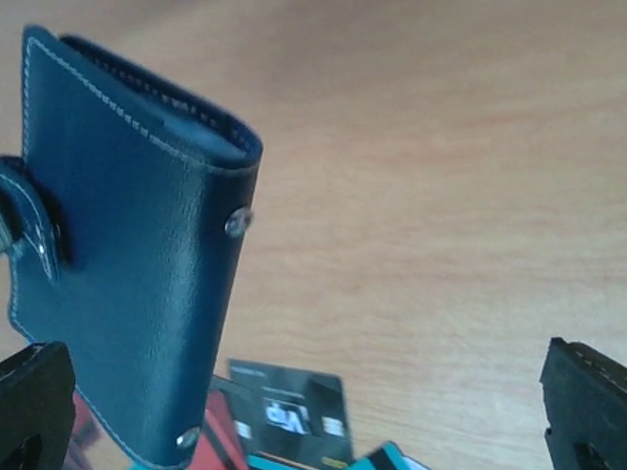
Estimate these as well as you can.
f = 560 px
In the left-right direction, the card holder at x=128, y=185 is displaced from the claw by 41 mm to the left.
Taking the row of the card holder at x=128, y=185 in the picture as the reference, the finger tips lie below it.
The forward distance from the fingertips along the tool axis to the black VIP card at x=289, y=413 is 145 mm.
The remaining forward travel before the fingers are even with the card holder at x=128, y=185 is 42 mm.
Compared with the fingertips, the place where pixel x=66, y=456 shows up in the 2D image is lower.
